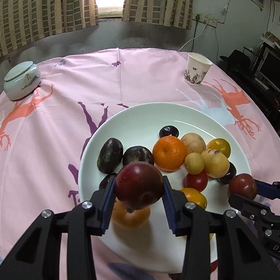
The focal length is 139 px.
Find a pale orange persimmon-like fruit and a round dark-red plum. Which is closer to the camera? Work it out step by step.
Pale orange persimmon-like fruit: pixel (131, 216), depth ≈ 13.1 cm
Round dark-red plum: pixel (139, 185), depth ≈ 9.4 cm
Depths: 9.4 < 13.1
Closer: round dark-red plum
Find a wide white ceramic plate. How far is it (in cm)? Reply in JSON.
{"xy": [138, 113], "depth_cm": 22.7}
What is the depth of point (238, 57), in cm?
74.0
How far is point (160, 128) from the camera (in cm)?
23.4
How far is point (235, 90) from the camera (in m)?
0.345
